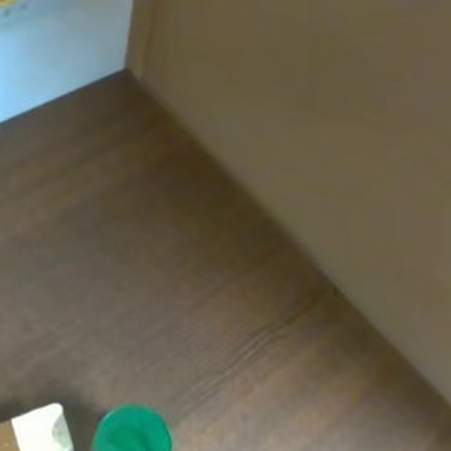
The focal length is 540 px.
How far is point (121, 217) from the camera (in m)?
0.648
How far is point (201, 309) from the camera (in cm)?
61.4
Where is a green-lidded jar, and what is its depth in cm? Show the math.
Location: (132, 436)
Endpoints: (92, 450), (171, 444)
Span in the image = sqrt((171 - 92)^2 + (450 - 444)^2) = 79 px
Physical span: about 6.7 cm
Distance = focal length * physical span / span in the image = 540 * 6.7 / 79 = 45.8 cm
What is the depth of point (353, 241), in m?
0.612
